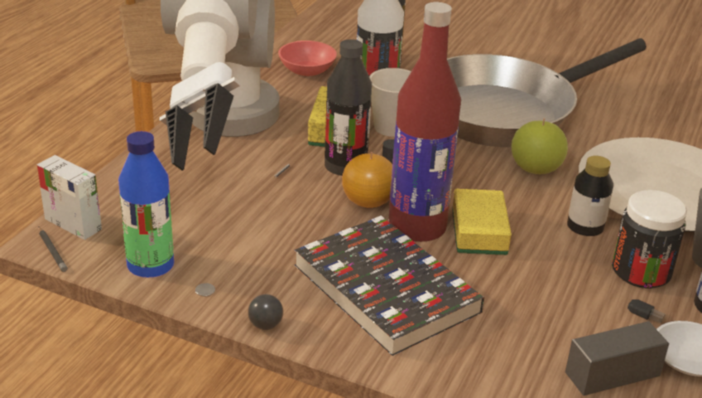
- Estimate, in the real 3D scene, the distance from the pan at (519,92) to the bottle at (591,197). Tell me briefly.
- Around 0.39 metres, point to point.
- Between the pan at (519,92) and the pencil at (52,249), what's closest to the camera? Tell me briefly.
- The pencil, I think.
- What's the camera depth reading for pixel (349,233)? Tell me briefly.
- It's roughly 1.27 metres from the lens.
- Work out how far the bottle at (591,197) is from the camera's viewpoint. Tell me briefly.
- Close to 1.29 metres.
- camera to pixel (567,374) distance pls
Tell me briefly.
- I'd estimate 1.11 metres.
